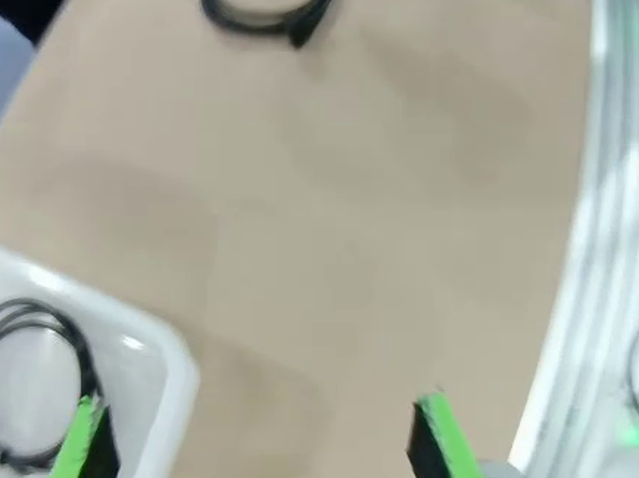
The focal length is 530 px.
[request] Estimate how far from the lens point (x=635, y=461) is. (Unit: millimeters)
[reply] 479 millimeters
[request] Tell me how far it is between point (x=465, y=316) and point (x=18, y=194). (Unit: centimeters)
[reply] 45.0 centimeters
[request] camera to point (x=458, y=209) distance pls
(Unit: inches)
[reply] 17.8 inches
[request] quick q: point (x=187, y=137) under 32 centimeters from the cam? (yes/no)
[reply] no
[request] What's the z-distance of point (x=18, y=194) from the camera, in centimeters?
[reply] 49.0 centimeters
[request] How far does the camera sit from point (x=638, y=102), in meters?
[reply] 0.629 meters
